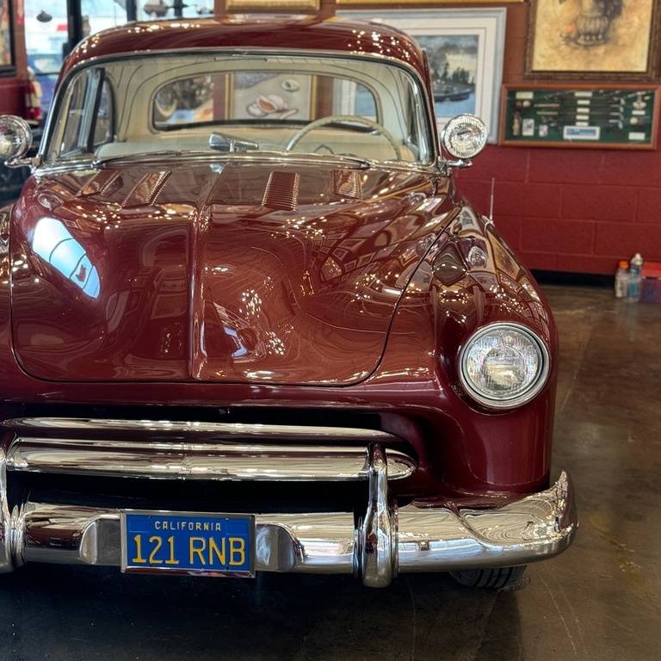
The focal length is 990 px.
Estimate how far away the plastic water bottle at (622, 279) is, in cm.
648.4
